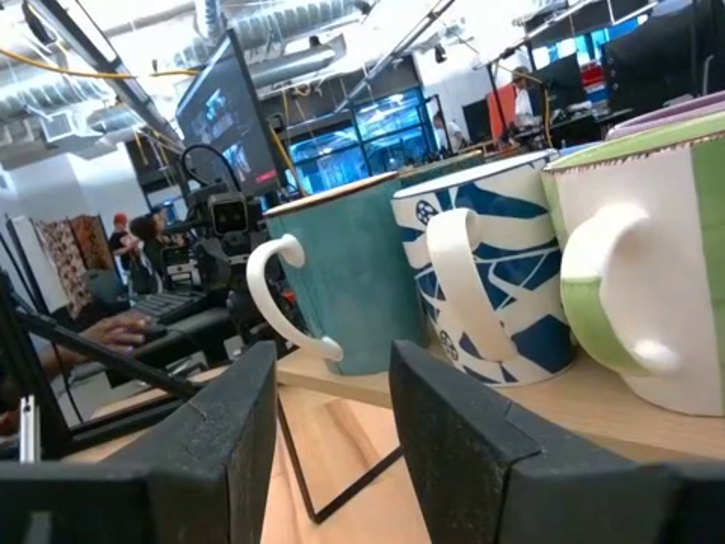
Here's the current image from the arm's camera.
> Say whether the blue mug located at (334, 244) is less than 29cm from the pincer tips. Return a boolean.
True
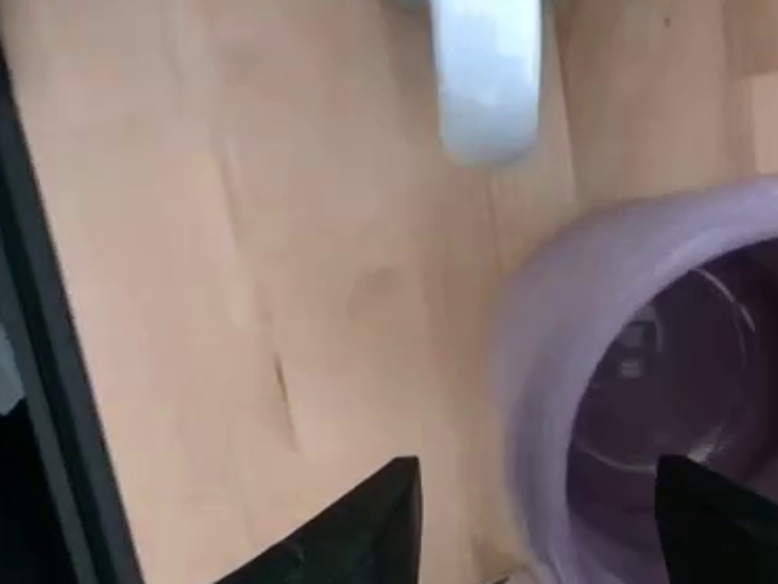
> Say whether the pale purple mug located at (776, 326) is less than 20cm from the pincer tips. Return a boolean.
True
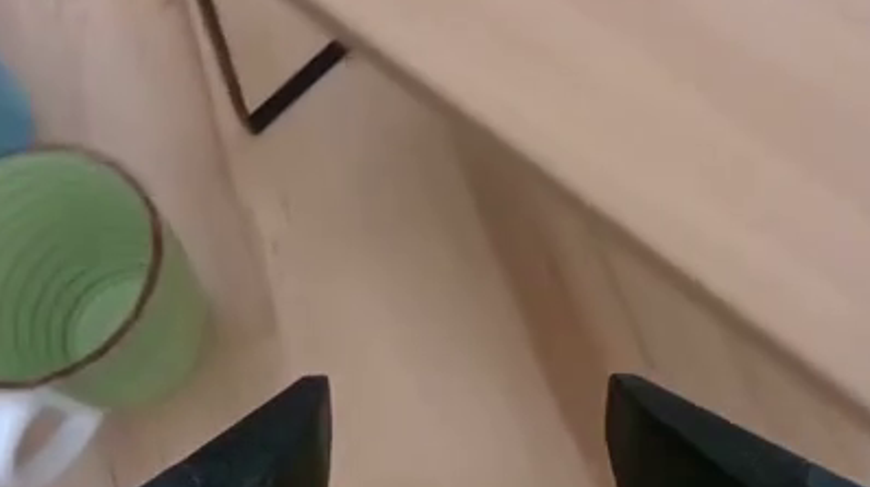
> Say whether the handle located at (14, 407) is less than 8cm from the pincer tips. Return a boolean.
False
